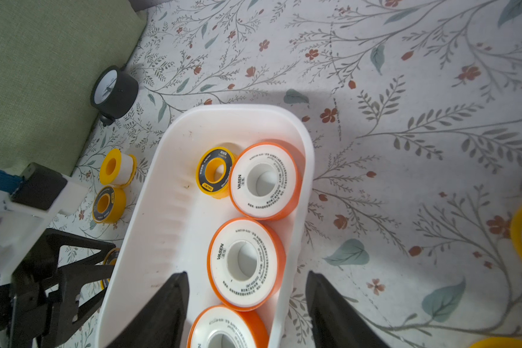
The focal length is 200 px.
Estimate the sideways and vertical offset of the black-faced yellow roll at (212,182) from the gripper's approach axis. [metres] left by 0.040 m, then down by 0.022 m
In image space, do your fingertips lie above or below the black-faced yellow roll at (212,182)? below
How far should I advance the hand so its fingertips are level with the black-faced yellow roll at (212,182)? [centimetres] 13.5 cm
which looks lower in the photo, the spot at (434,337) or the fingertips the spot at (434,337)
